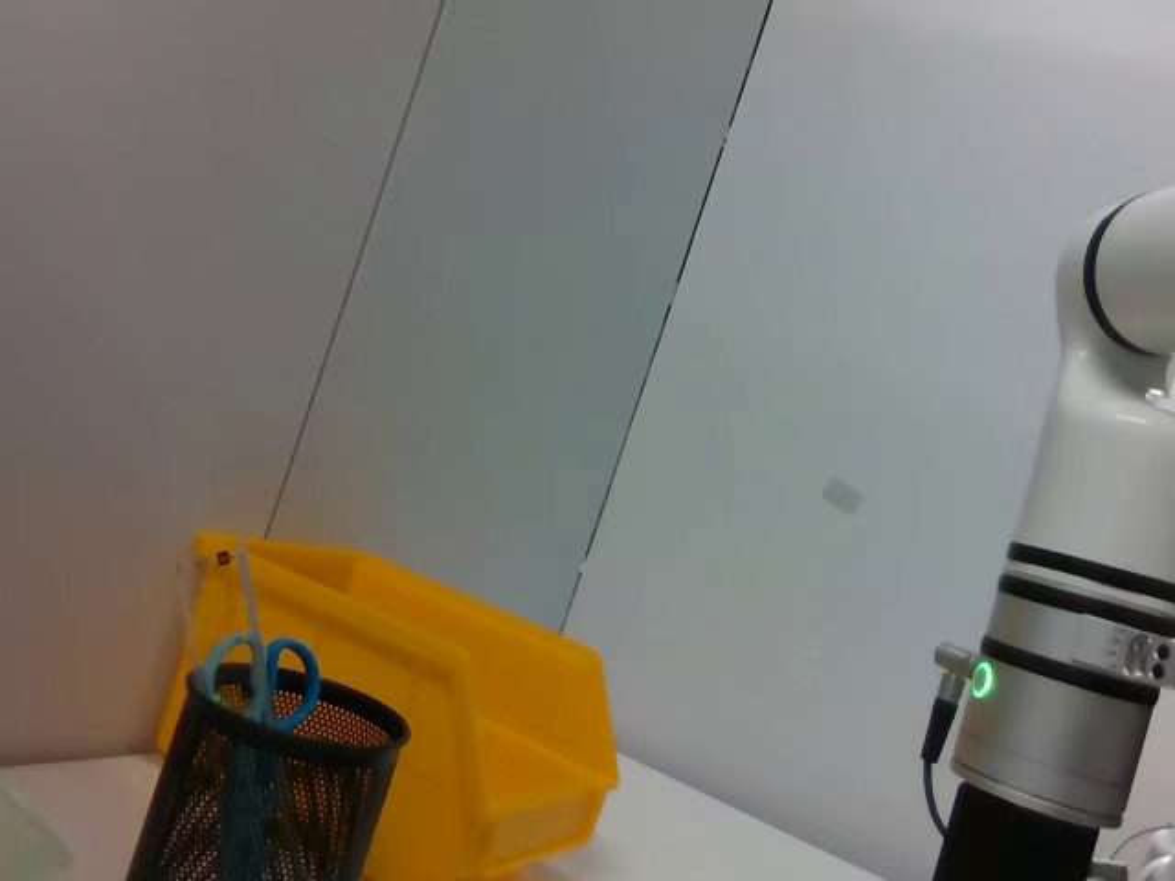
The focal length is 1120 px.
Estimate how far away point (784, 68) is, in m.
0.98
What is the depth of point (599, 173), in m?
0.84
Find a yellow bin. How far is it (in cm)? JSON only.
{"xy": [520, 687], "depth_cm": 64.1}
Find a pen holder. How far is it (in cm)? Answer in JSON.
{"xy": [254, 802], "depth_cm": 37.3}
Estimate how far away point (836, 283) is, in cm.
94.3
